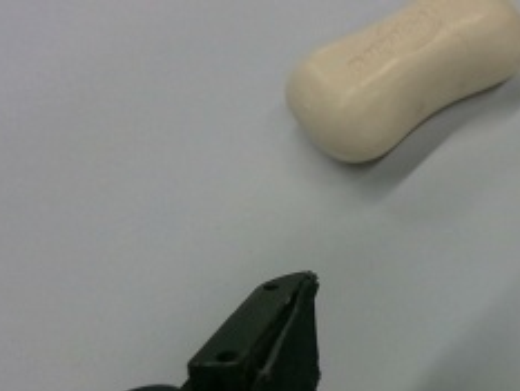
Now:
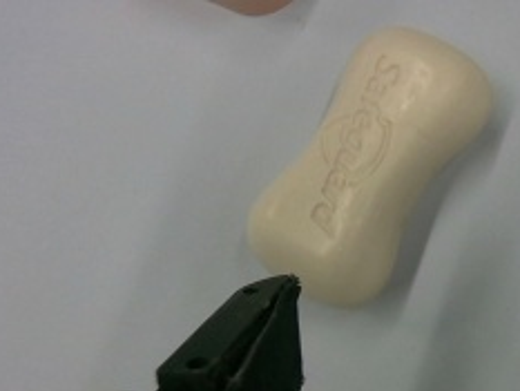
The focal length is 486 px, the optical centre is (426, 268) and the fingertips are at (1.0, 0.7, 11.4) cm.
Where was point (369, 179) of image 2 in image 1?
[407, 56]
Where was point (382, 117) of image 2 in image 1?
[436, 19]
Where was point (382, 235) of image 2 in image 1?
[399, 104]
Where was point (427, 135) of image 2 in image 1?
[467, 43]
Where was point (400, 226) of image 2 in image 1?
[416, 110]
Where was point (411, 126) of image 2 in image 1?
[456, 33]
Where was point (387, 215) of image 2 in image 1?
[409, 90]
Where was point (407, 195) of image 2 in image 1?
[432, 85]
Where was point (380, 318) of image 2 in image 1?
[365, 194]
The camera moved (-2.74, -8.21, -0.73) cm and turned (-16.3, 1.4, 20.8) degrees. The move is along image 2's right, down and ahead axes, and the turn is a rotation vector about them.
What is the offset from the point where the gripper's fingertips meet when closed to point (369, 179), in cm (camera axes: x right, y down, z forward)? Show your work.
Same point in image 1: (407, 56)
Lens distortion: small
With the camera's turn undone = (407, 56) rotated by (16.3, -1.4, -20.8) degrees = (274, -107)
Parallax in y = -107 − 179 = -286 px
Pixels from centre = -107 − 268 = -375 px
Depth = (focal length × move down − pixels from centre × move ahead) / parallax = (486 × (-8.21) − (-375) × (-0.73)) / (-286) = (-3990.06 − 273.75) / (-286) = -4263.81 / (-286) = 14.9 cm
Right of the camera = (x − centre x) × depth / focal length = (369 − 426) × 14.9 / 486 = -1.7 cm
Down from the camera = (y − centre y) × depth / focal length = (179 − 268) × 14.9 / 486 = -2.7 cm
From the fingertips = (right, down, depth) − fingertips = (-1.7, -2.7, 14.9) − (1.0, 0.7, 11.4) = (-2.7, -3.4, 3.5) cm
Between the fingers? no
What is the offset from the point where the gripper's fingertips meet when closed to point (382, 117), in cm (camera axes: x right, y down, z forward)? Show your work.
Same point in image 1: (436, 19)
Lens distortion: small
With the camera's turn undone = (436, 19) rotated by (16.3, -1.4, -20.8) degrees = (287, -170)
Parallax in y = -170 − 117 = -287 px
Pixels from centre = -170 − 268 = -438 px
Depth = (focal length × move down − pixels from centre × move ahead) / parallax = (486 × (-8.21) − (-438) × (-0.73)) / (-287) = (-3990.06 − 319.74) / (-287) = -4309.8 / (-287) = 15.0 cm
Right of the camera = (x − centre x) × depth / focal length = (382 − 426) × 15.0 / 486 = -1.4 cm
Down from the camera = (y − centre y) × depth / focal length = (117 − 268) × 15.0 / 486 = -4.7 cm
From the fingertips = (right, down, depth) − fingertips = (-1.4, -4.7, 15.0) − (1.0, 0.7, 11.4) = (-2.4, -5.4, 3.6) cm
Between the fingers? no
